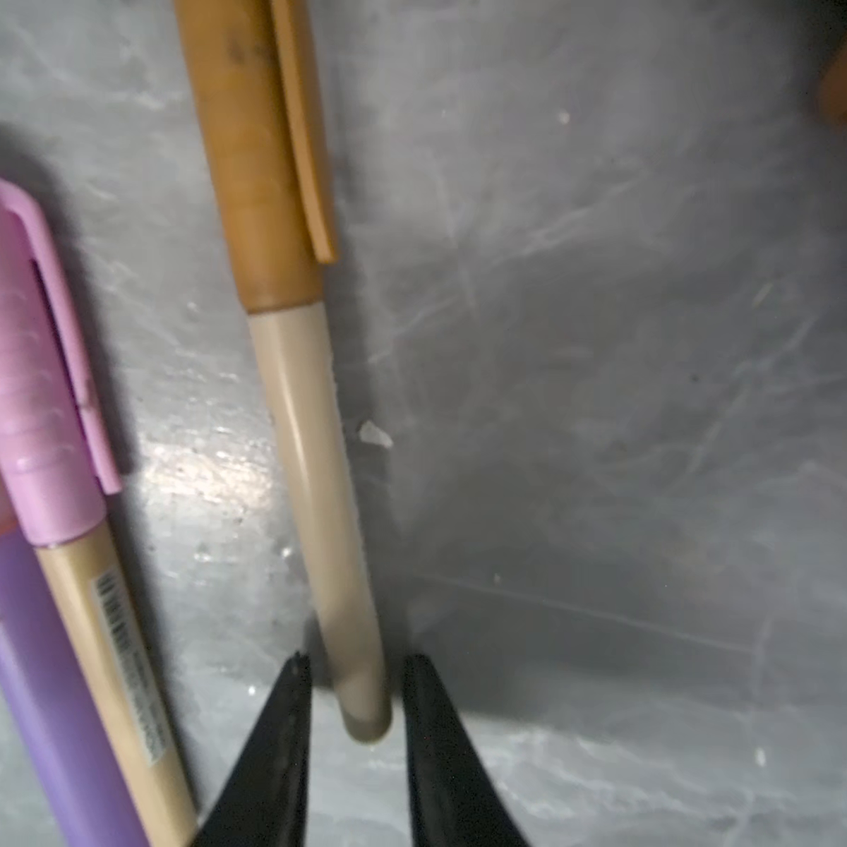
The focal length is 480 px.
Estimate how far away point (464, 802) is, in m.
0.061
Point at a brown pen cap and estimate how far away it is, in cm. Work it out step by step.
Location: (245, 39)
Opposite edges: (207, 158), (324, 137)
Size in the image = sqrt((324 - 207)**2 + (158 - 137)**2) = 119 px
True size ~ 1.6 cm
Depth = focal length * true size / size in the image = 480 * 1.6 / 119 = 6.5 cm
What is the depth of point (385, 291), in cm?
7.7
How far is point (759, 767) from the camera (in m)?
0.097
